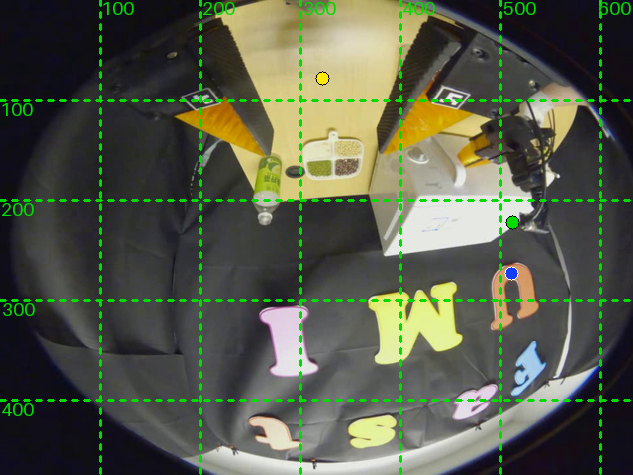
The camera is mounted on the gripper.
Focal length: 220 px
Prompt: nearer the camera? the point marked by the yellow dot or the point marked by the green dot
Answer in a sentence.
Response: That's the point marked by the yellow dot.

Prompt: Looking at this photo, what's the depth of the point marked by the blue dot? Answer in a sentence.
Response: The camera is 0.612 metres from the point marked by the blue dot.

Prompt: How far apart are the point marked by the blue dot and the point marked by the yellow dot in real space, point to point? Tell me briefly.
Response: roughly 1.050 metres

